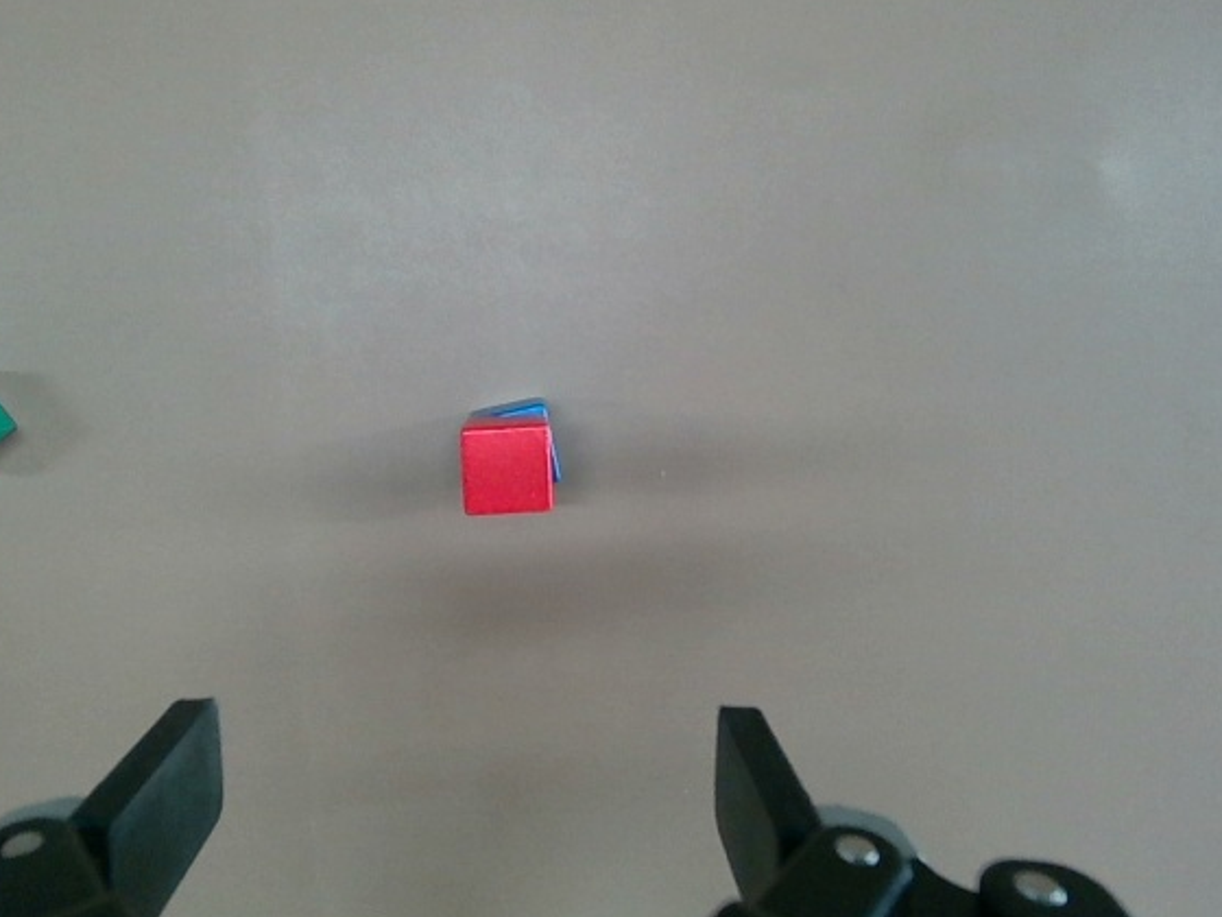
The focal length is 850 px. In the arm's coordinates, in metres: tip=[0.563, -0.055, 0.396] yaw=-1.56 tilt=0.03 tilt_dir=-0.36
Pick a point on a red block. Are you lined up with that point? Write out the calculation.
Red block: pixel (509, 479)
Spot straight below the gripper: (500, 478)
Error right in the image ≈ 0.005 m
Error up in the image ≈ 0.000 m
Image right, in the arm's axes = (cos(yaw), sin(yaw)) = (cos(-1.56), sin(-1.56)) = (0.011, -1.000)
Image up, in the arm's axes = (-sin(yaw), cos(yaw)) = (1.000, 0.011)
Move = error right × image right + error up × image up = 0.005 × (0.011, -1.000) + 0.000 × (1.000, 0.011) = (0.000, -0.005) m
New position = tip + move = (0.563, -0.055) + (0.000, -0.005) = (0.563, -0.060) m
Length of the move = √(0.000² + (-0.005)²) = 0.005 m
Lined up (within 0.02 m)? 0.005 < 0.02, so yes
